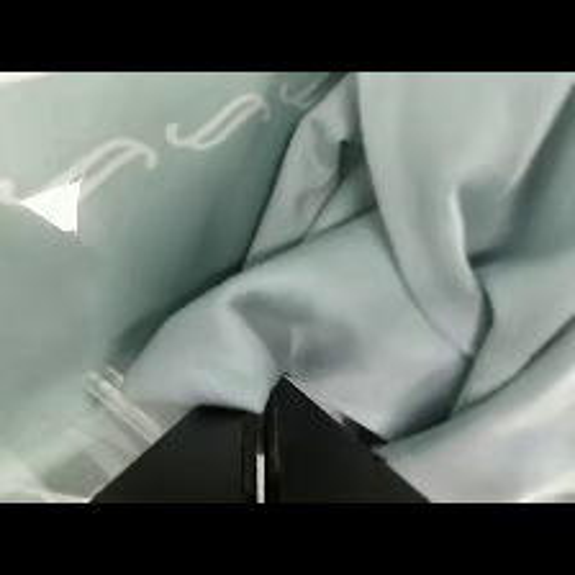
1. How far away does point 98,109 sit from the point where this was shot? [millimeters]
107
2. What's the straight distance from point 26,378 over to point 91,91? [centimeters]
5.9
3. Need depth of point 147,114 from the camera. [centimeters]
11.6
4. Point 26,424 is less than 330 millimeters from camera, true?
Yes
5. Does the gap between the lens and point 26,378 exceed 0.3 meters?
No
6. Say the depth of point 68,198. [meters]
0.111
